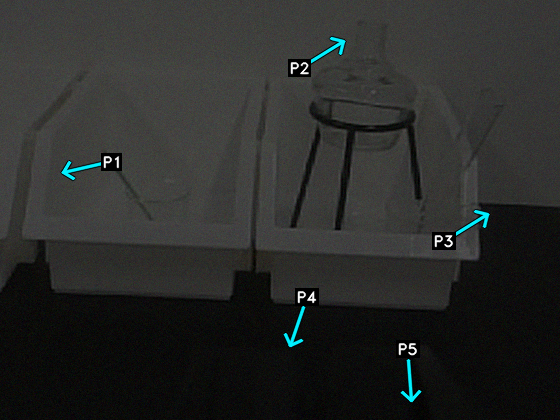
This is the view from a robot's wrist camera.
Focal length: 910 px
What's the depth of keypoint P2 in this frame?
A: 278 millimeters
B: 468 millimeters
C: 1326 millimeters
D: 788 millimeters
D
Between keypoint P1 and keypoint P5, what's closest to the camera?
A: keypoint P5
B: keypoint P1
A
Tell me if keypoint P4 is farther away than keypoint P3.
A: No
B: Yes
A
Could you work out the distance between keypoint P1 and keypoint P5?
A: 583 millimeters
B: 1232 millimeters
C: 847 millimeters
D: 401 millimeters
A
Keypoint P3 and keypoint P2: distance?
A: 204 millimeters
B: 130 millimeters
A
